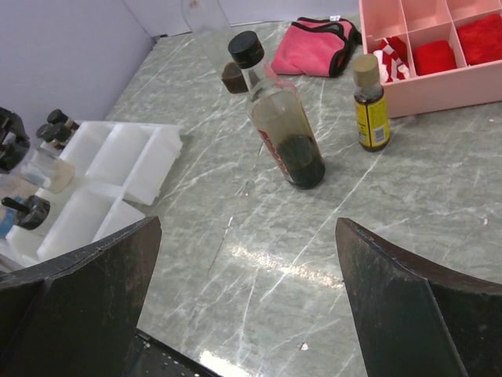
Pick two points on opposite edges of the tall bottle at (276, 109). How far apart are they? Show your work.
True span ~ 6.1 cm
Endpoints: (251, 120), (300, 101)
Span in pixels = sqrt((300 - 251)**2 + (120 - 101)**2) = 53 px
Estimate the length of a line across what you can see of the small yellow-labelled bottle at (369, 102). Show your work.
True span ~ 3.6 cm
Endpoints: (355, 104), (385, 101)
Span in pixels = sqrt((385 - 355)**2 + (104 - 101)**2) = 30 px
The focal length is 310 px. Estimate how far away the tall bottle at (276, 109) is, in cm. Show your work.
Depth = focal length * true span / span in pixels = 310 * 6.1 / 53 = 35.7 cm
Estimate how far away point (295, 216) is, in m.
0.464
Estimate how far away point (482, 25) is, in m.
0.420
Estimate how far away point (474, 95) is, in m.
0.419
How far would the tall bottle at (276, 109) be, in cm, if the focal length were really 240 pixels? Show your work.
Depth = focal length * true span / span in pixels = 240 * 6.1 / 53 = 27.6 cm
